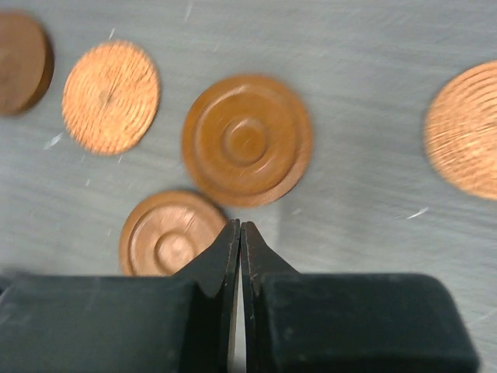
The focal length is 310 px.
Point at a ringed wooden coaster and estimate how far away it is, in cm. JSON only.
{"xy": [172, 225], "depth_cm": 26.5}
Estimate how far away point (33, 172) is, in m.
0.32
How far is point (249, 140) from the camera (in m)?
0.25
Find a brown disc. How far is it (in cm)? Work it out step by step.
Position in the image: (247, 131)
Opposite edges: (182, 136), (312, 144)
Apparent size = √((312 − 182)² + (144 − 136)²) = 130 px
Actual size ≈ 10.9 cm
Distance = focal length × actual size / apparent size = 310 × 10.9 / 130 = 26.0 cm
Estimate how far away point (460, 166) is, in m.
0.21
